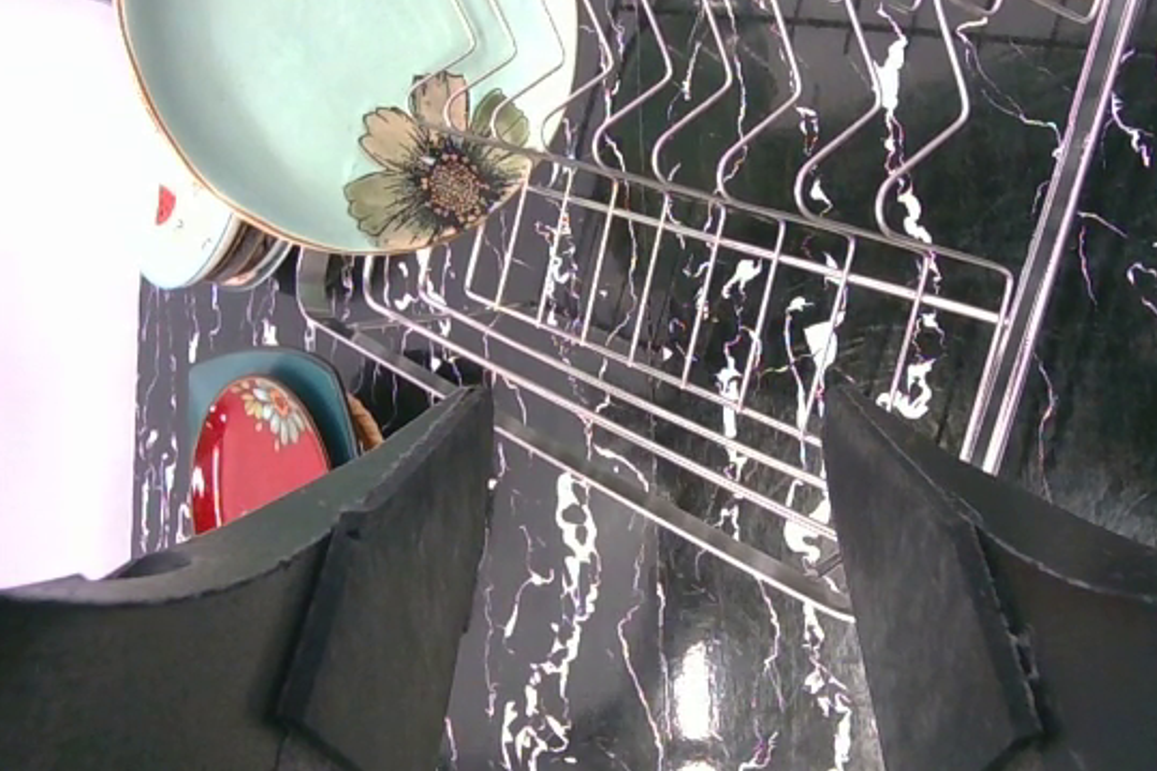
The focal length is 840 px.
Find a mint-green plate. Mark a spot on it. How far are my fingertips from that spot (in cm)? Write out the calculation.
Where the fingertips would meet: at (655, 404), depth ~ 14.9 cm
Mint-green plate: at (305, 50), depth ~ 34.1 cm
Forward = object depth - fingertip depth = 34.1 - 14.9 = 19.2 cm
Right of the fingertips ~ -14.5 cm
Down from the fingertips ~ -11.9 cm
Total distance = sqrt(forward**2 + right**2 + down**2) = sqrt(19.2**2 + (-14.5)**2 + (-11.9)**2) = 26.8 cm
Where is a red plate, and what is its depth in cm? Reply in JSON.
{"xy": [258, 452], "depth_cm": 51.4}
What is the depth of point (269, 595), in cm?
6.6
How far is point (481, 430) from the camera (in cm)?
13.7
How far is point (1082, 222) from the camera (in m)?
0.287
